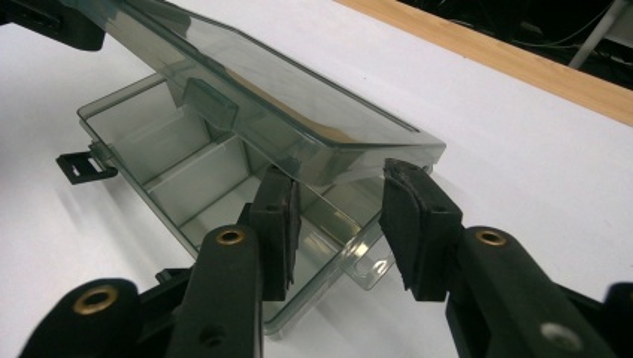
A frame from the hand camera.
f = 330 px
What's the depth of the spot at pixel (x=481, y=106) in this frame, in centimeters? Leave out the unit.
27.8
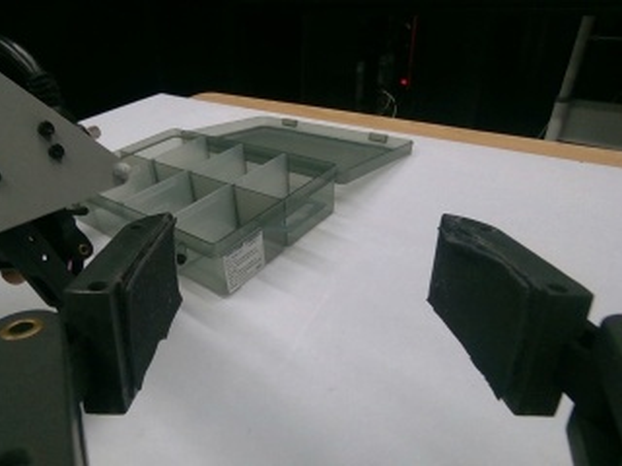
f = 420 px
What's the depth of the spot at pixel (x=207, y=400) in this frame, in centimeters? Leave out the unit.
19.7
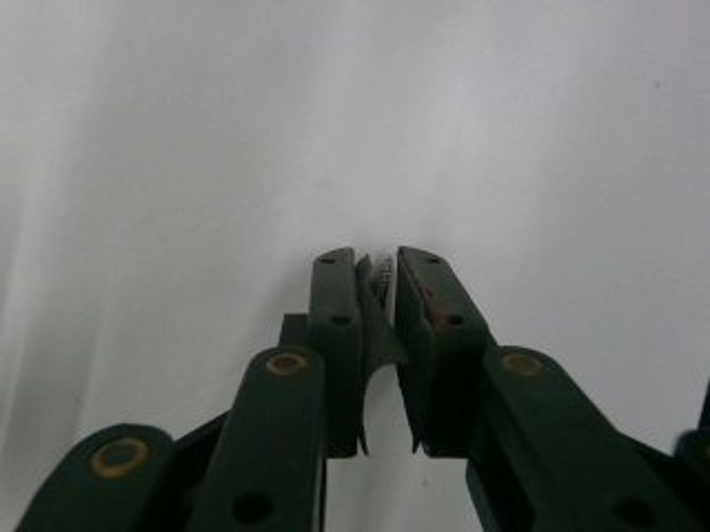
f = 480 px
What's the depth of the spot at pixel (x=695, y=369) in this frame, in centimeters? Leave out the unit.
11.8
